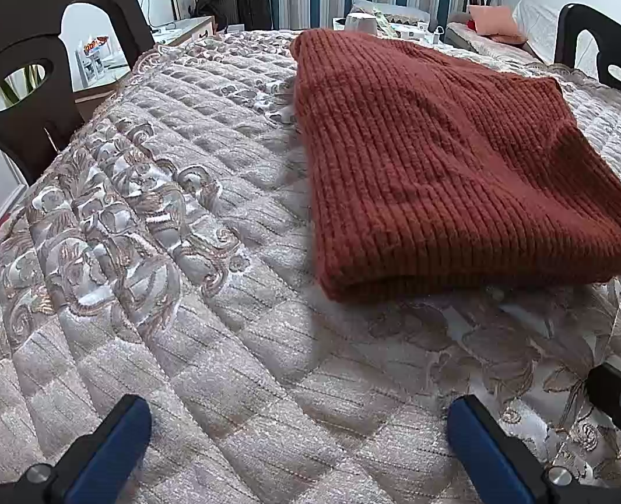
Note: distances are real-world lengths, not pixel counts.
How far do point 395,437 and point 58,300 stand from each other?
155mm

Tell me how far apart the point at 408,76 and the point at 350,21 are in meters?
1.229

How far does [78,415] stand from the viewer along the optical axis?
0.331ft

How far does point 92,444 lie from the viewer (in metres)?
0.069

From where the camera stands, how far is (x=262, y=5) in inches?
122.30

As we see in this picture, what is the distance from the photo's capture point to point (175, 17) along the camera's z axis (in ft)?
8.114

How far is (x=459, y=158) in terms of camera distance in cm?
14.4

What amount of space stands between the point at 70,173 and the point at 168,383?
0.188 metres

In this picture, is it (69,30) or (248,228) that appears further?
(69,30)

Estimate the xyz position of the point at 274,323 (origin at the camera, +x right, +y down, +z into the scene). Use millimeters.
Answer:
(-13, 27, 133)

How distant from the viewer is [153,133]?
0.242 m

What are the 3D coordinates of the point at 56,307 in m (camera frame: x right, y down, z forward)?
(-0.117, 0.022, 0.133)

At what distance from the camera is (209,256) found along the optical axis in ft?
0.510

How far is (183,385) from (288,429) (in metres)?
0.040

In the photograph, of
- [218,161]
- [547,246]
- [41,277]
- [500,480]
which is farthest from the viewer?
[218,161]

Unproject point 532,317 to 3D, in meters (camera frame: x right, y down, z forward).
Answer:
(0.099, 0.026, 0.136)

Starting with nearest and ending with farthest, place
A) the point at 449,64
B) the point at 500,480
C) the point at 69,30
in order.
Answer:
the point at 500,480 < the point at 449,64 < the point at 69,30

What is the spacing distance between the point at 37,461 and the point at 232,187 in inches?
6.38

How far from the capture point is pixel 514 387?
11.4 centimetres

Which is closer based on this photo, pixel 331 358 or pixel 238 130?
pixel 331 358

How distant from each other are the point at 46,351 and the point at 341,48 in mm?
222

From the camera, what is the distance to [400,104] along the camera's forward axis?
155mm

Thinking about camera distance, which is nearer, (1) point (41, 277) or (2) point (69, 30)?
(1) point (41, 277)
